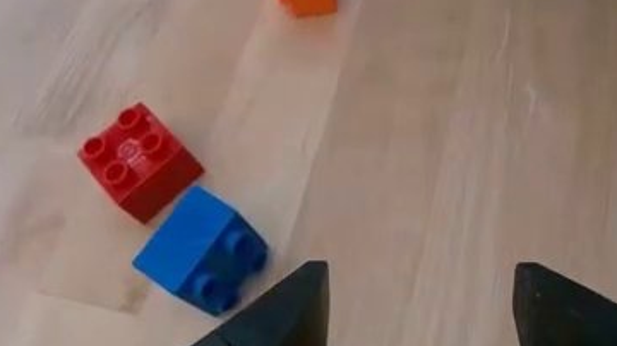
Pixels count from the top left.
Using the usual image convention with the origin at the top-left corner, which has a greater row index: the red block near x=137, y=160 or the small blue block near x=206, y=250?
the small blue block
Rotate this image 180 degrees: would the small blue block near x=206, y=250 then appear lower than the red block near x=137, y=160?
no
Would nudging the camera rightward bring the red block near x=137, y=160 closer to the middle of the view?
no
